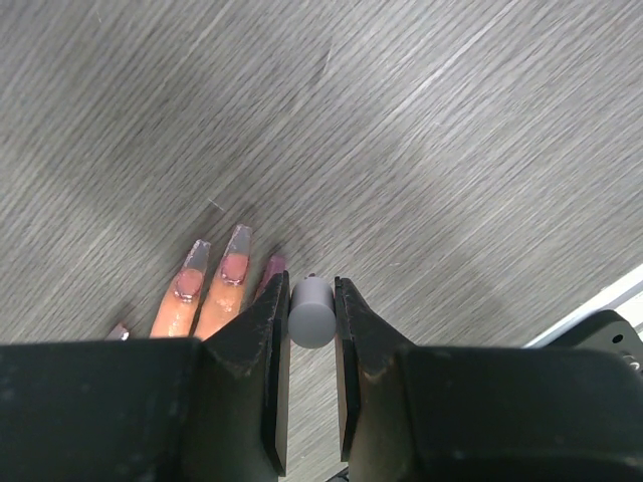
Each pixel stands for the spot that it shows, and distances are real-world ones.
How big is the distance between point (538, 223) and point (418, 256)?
5.9cm

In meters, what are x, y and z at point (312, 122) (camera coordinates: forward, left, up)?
(0.152, 0.004, 0.046)

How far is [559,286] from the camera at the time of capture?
0.204 m

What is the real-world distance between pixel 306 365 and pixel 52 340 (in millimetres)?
122

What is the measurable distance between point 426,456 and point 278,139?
13.8 cm

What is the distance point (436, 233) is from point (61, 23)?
0.162 metres

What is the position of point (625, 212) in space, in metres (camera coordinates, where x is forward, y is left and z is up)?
(0.188, -0.146, 0.014)

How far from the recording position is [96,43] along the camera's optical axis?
13.1 centimetres

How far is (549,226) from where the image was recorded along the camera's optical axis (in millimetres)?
186

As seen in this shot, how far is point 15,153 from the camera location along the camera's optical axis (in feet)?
0.472

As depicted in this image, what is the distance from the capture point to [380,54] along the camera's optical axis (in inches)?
5.65

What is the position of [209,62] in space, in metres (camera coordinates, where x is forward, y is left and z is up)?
(0.138, 0.040, 0.063)

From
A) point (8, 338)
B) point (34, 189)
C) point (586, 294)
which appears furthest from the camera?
point (586, 294)

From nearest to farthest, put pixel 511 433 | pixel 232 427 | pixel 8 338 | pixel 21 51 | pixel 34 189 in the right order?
pixel 511 433 < pixel 232 427 < pixel 21 51 < pixel 34 189 < pixel 8 338

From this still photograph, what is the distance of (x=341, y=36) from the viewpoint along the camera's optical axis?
0.139 metres

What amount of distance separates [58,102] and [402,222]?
14.1 cm

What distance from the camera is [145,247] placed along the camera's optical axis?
0.167m

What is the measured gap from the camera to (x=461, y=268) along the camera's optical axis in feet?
0.628

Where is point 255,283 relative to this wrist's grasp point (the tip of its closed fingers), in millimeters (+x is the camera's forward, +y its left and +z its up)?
(31, 28, -2)

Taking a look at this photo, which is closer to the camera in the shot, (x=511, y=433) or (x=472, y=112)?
(x=511, y=433)

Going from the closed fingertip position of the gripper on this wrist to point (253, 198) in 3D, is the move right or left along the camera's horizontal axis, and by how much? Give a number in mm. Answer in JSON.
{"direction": "left", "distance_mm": 26}

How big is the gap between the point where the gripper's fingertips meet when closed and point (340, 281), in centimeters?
1.5

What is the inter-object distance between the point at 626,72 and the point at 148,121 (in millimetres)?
189

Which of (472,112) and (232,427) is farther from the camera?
(472,112)

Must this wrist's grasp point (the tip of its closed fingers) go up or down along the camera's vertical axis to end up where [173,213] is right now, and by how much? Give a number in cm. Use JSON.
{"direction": "up", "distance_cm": 2.9}

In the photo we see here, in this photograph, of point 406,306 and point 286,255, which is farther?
point 406,306

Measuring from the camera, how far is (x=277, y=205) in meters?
0.165
